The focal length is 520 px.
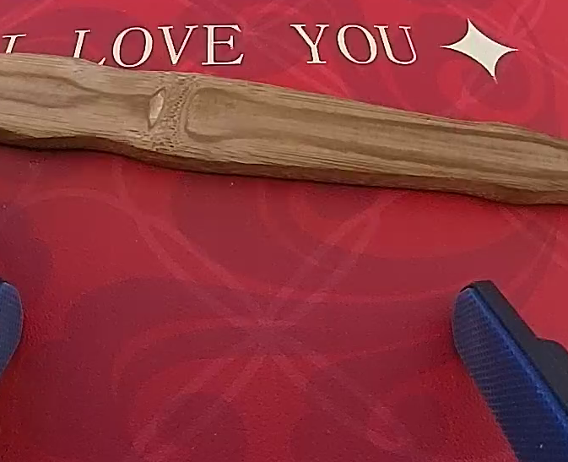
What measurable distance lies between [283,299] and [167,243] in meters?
0.031

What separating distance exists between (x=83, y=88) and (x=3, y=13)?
0.062 metres

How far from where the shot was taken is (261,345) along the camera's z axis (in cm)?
11.6

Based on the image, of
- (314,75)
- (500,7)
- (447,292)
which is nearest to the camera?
(447,292)

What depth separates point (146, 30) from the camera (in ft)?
0.510

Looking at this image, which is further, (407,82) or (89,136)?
(407,82)

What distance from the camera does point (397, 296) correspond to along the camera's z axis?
12.4 cm

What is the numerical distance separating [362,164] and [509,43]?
8.8 centimetres

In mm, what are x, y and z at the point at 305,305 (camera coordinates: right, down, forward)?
(5, 17, 121)

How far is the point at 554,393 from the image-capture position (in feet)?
0.250

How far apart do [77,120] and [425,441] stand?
0.387 feet

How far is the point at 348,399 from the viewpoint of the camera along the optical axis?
0.369ft

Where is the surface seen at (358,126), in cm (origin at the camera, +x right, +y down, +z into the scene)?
(2.0, -2.7, 13.5)

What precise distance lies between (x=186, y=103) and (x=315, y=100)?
3.5 cm

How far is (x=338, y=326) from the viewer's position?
120mm

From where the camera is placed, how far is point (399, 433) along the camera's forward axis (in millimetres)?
109

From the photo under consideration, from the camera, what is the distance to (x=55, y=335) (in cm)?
11.1

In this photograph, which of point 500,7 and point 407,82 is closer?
point 407,82

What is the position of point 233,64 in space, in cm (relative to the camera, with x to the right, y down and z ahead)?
(-1.5, -5.0, 15.2)

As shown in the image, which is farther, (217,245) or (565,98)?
(565,98)

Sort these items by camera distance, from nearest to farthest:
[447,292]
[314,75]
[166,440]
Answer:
[166,440] < [447,292] < [314,75]

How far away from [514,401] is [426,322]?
0.036 m

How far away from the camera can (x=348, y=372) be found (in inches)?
4.53
